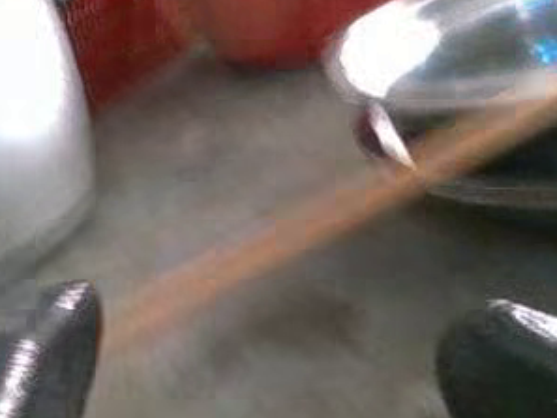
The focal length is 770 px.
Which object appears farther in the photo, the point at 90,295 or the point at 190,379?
the point at 190,379

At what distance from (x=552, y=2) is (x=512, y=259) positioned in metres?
0.113

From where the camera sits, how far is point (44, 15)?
32.6 centimetres

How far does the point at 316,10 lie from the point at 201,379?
0.972ft

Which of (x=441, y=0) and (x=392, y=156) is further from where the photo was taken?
(x=441, y=0)

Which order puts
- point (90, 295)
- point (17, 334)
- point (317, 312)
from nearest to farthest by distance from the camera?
1. point (17, 334)
2. point (90, 295)
3. point (317, 312)

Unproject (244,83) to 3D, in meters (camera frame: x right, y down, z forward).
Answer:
(-0.021, -0.075, 0.463)

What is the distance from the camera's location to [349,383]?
6.95 inches

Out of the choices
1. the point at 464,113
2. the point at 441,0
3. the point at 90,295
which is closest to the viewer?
the point at 90,295

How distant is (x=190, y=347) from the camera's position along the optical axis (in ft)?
0.692

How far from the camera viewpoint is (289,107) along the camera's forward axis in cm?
39.2

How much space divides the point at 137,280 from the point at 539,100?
0.152 m

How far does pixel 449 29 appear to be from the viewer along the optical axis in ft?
0.882

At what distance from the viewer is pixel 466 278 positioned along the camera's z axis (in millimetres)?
201

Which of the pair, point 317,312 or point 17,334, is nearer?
point 17,334

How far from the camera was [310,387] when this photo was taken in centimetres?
18.0

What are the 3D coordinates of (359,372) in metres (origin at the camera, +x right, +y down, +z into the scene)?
(0.019, 0.038, 0.179)

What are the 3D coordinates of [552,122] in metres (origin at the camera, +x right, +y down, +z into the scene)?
(0.057, -0.018, 0.166)

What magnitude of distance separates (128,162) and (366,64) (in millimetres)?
192

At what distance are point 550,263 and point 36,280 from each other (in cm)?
19.0

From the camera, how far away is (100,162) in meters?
0.410

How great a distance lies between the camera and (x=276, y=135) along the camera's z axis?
36.0 cm
